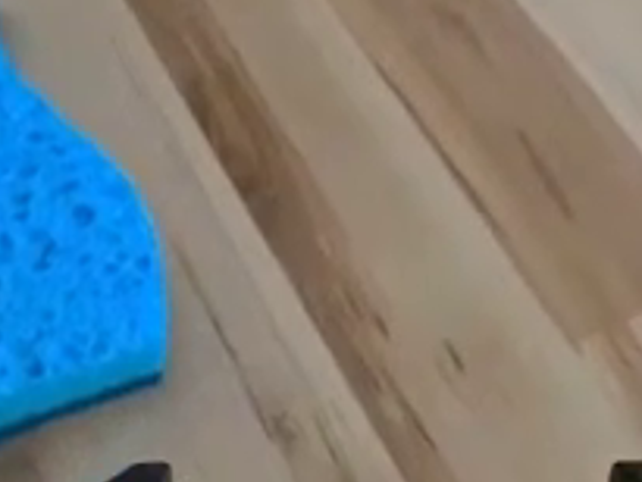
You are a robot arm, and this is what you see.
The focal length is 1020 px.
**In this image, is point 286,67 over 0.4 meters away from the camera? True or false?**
False.

